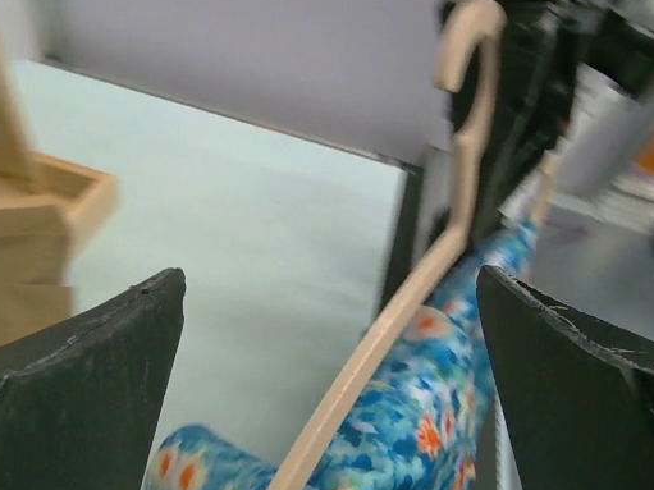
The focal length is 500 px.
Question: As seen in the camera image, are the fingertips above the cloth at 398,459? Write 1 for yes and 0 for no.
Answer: 1

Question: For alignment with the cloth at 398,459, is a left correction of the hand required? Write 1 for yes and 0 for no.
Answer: 0

